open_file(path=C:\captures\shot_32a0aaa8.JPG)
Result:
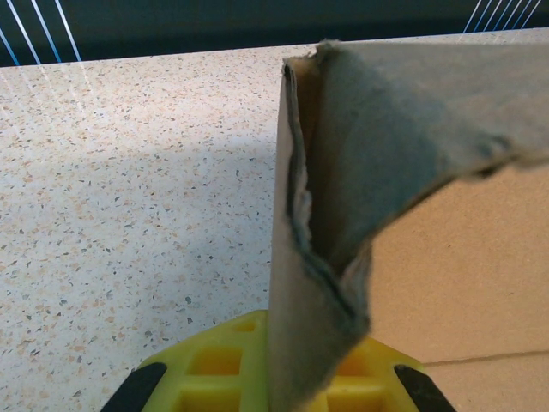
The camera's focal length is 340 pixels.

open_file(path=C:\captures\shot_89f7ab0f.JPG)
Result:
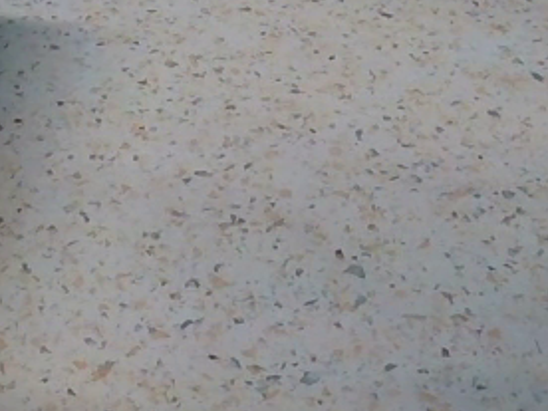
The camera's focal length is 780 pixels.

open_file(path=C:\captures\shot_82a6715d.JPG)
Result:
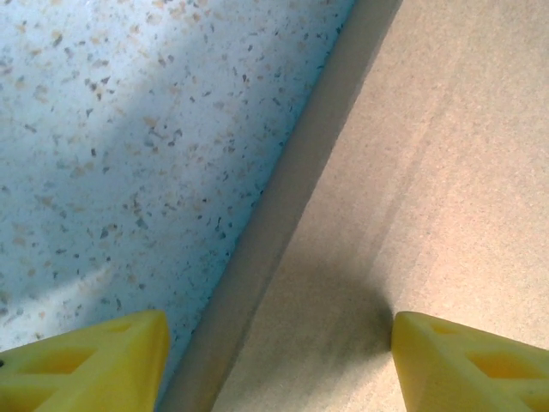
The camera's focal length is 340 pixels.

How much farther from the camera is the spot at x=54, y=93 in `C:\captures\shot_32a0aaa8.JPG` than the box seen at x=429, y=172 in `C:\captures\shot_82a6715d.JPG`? 0.197 metres
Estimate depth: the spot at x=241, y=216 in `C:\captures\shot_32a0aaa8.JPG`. roughly 0.230 metres
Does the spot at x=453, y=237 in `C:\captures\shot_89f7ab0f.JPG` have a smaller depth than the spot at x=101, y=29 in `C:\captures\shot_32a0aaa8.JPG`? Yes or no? yes
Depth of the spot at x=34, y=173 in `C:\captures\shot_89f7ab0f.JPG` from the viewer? roughly 0.226 metres
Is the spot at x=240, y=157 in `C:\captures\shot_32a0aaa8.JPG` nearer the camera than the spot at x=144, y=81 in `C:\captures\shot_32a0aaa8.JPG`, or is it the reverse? the spot at x=240, y=157 in `C:\captures\shot_32a0aaa8.JPG`
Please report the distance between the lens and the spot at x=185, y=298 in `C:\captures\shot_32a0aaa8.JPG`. roughly 0.192 metres
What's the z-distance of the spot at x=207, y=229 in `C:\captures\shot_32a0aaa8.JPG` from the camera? roughly 0.221 metres
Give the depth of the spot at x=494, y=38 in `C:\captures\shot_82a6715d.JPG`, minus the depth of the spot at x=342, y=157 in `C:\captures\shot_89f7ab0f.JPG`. -0.142 metres
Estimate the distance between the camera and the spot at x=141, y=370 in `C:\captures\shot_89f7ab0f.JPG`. roughly 0.184 metres
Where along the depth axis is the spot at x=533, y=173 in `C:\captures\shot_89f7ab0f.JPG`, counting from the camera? roughly 0.236 metres
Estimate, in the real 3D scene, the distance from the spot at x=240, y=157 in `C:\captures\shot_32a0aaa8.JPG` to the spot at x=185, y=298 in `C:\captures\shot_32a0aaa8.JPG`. roughly 0.120 metres
